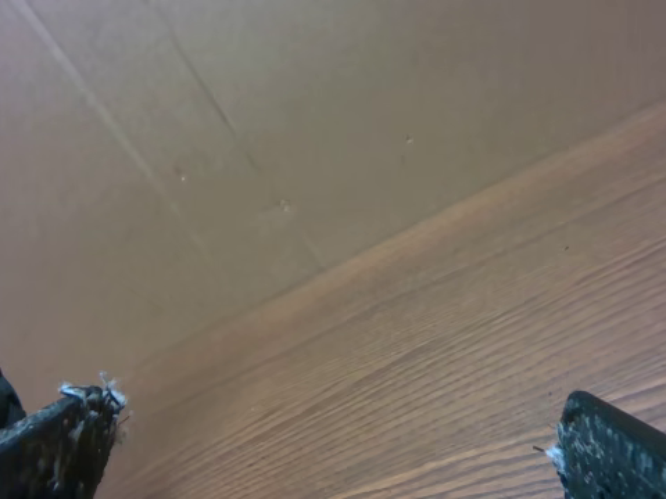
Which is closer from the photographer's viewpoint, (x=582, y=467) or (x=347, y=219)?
(x=582, y=467)

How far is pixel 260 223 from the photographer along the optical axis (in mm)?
642

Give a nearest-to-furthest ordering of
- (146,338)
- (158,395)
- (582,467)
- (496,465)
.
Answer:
(582,467), (496,465), (158,395), (146,338)

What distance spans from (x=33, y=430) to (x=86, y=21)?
2.037 feet

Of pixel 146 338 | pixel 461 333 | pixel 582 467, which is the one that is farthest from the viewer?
pixel 146 338

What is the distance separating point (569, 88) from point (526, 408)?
1.374 ft

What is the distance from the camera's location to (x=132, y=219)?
0.654 m

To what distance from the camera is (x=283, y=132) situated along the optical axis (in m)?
0.587

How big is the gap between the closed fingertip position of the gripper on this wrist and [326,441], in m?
0.302

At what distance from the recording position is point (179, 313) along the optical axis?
71.6 cm

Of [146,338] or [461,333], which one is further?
[146,338]

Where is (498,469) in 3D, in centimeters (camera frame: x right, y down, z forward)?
(10.0, 13.3, 26.9)

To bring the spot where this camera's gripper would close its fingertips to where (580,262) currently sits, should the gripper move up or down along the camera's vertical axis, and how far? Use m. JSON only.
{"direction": "up", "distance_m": 0.023}

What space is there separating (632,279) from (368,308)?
0.261 meters

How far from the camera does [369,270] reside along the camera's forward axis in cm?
58.5

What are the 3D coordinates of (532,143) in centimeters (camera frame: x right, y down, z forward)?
(25.4, -13.5, 56.6)

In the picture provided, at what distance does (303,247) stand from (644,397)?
465mm

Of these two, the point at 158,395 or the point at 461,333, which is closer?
the point at 461,333

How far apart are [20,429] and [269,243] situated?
1.912 ft

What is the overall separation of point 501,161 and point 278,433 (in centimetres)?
42.4

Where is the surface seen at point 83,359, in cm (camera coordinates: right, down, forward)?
(-42.2, 18.7, 76.9)

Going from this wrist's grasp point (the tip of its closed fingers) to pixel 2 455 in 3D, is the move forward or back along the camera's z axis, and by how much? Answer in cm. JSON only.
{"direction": "back", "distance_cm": 2.9}

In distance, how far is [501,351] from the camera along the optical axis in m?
0.345

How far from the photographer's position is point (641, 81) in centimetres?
52.5

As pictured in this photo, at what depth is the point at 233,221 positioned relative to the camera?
0.643m

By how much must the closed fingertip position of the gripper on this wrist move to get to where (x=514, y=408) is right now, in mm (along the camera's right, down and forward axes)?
(119, 72, 203)

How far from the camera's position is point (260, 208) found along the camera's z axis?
63.3cm
